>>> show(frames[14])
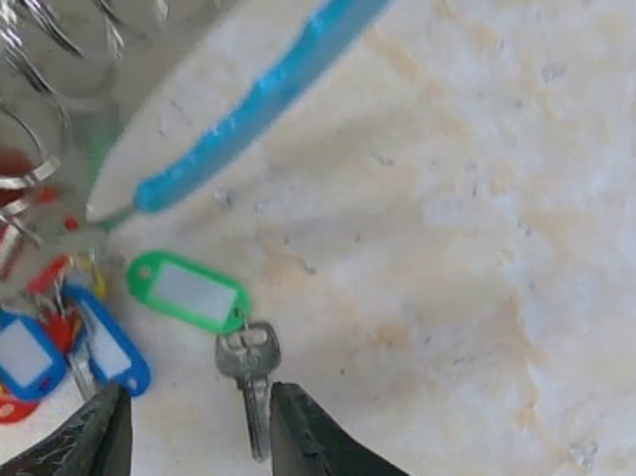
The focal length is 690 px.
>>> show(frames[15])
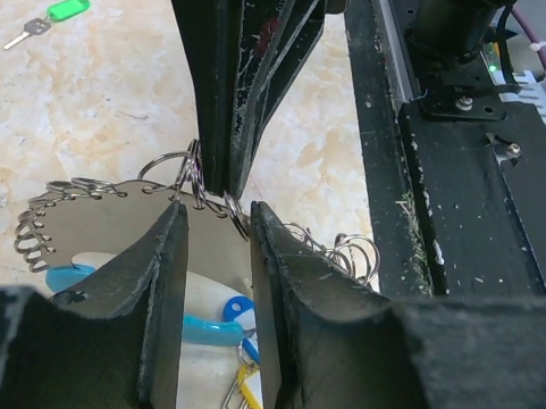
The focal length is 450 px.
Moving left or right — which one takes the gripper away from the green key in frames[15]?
right
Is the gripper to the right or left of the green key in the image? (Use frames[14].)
right
